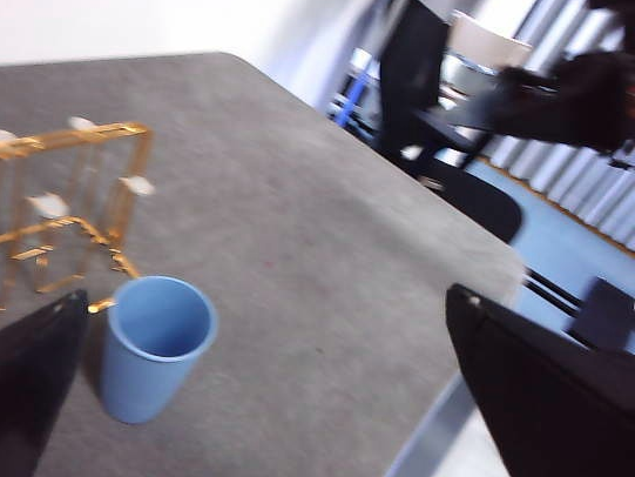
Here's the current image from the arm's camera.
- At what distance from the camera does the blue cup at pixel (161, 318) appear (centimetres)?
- 46.5 centimetres
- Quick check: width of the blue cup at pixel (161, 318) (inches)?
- 3.0 inches
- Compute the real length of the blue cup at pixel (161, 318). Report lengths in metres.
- 0.118 metres
